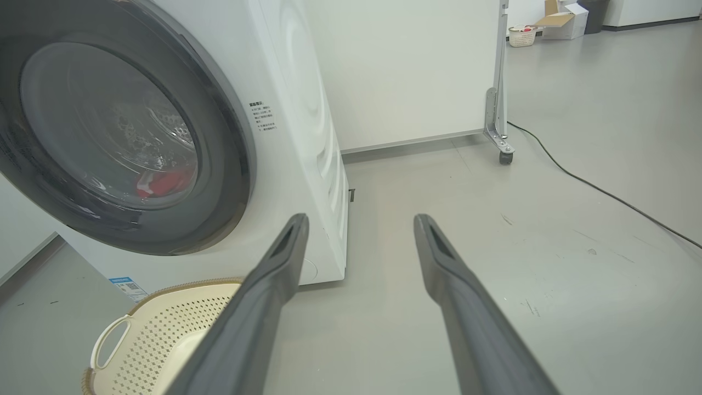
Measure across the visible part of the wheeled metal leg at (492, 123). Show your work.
Physical span ≈ 24.2 cm
Edges: (485, 97), (505, 163)
Span in pixels = √((505 − 485)² + (163 − 97)²) = 69 px
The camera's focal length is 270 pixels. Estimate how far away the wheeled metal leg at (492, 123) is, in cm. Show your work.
Depth = focal length × physical span / span in pixels = 270 × 24.2 / 69 = 94.7 cm
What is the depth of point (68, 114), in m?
0.428
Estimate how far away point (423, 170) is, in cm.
98.0
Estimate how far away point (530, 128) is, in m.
1.065
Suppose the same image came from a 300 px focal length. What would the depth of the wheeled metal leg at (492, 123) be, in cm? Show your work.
Depth = focal length × physical span / span in pixels = 300 × 24.2 / 69 = 105.2 cm
